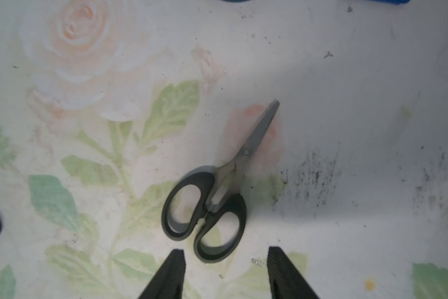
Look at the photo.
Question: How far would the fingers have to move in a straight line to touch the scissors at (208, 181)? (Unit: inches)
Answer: Estimated at 1.9 in.

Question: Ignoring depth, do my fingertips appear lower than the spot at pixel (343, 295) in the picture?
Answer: No.

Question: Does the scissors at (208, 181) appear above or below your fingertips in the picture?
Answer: In the picture, the scissors at (208, 181) is above the fingertips.

